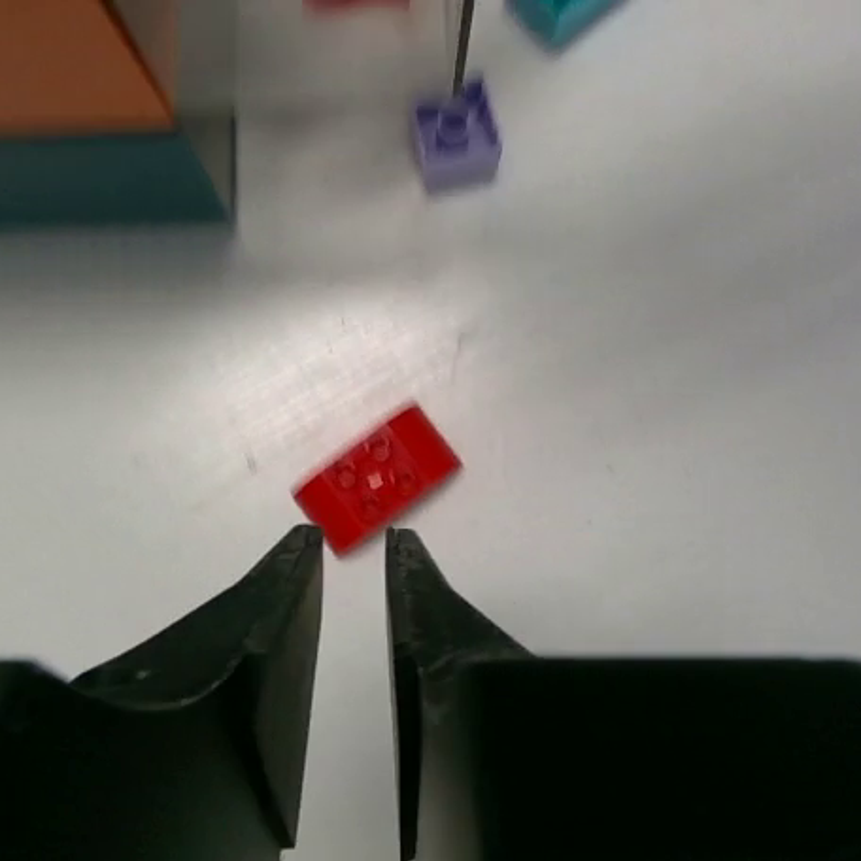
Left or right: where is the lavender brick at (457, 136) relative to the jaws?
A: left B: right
B
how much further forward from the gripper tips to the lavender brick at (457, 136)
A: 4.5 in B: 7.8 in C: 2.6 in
B
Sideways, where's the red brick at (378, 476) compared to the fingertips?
right: 0.2 in
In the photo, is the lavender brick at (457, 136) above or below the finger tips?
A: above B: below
A
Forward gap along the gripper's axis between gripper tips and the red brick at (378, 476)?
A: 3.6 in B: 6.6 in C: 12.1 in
A
